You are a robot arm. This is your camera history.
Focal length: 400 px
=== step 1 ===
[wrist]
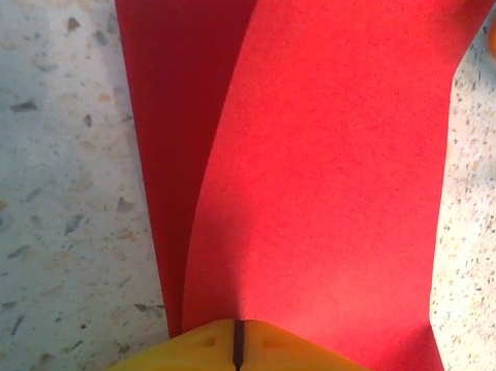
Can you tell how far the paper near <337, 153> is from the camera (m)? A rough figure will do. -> 0.10 meters
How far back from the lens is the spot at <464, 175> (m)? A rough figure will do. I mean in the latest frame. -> 0.14 meters
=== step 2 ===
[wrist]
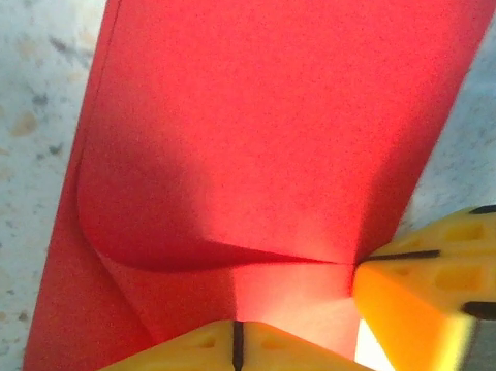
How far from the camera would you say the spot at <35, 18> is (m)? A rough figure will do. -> 0.06 meters
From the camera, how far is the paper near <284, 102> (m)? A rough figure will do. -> 0.09 meters
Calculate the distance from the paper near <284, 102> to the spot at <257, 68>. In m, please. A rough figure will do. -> 0.01 meters
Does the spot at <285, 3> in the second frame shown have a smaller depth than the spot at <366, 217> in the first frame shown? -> yes
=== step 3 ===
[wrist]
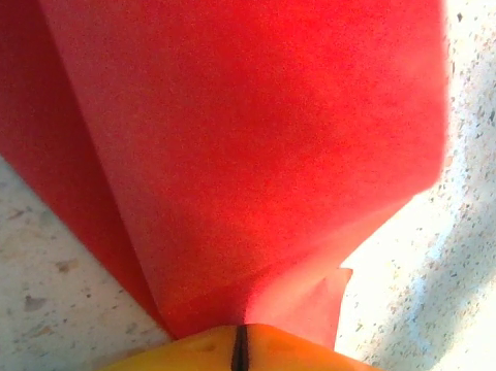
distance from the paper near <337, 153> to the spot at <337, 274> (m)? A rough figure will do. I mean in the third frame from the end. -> 0.03 meters
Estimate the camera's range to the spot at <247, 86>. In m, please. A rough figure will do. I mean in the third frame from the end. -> 0.08 meters
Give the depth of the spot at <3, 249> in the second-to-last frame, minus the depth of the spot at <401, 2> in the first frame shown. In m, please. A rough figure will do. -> -0.03 meters
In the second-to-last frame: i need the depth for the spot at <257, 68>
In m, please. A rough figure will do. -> 0.08 meters
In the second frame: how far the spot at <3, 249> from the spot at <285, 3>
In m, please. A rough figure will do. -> 0.07 meters
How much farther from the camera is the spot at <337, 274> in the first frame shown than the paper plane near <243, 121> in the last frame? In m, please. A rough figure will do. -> 0.04 meters
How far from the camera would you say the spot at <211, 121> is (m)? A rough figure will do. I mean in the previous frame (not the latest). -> 0.08 meters
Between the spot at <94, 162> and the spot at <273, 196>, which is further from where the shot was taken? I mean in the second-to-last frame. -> the spot at <273, 196>
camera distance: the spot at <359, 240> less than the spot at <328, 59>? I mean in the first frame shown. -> no
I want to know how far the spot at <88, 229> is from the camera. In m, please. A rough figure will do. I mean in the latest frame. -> 0.06 meters
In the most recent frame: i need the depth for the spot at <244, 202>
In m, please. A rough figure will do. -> 0.08 meters
